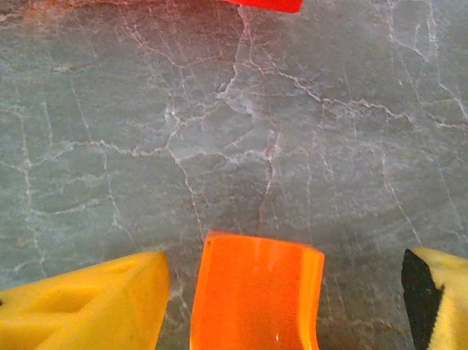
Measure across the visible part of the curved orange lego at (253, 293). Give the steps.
Real span ~ 3.2 cm
Edge pixels: (195, 290), (320, 298)
Apparent span = sqrt((320 - 195)**2 + (298 - 290)**2) = 125 px
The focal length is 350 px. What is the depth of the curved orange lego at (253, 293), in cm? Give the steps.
Distance = focal length * real span / apparent span = 350 * 3.2 / 125 = 9.0 cm
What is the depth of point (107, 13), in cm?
11.2
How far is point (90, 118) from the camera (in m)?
0.106
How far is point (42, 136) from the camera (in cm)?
10.4
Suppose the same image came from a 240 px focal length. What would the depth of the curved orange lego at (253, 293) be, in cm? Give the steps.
Distance = focal length * real span / apparent span = 240 * 3.2 / 125 = 6.1 cm
